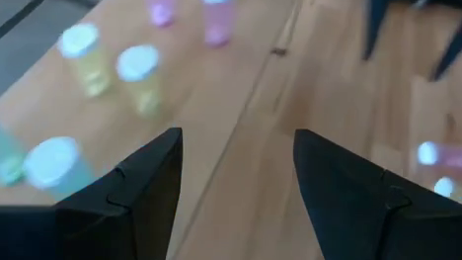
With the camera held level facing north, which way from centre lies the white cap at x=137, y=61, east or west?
west
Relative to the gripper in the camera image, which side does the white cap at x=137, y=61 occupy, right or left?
left
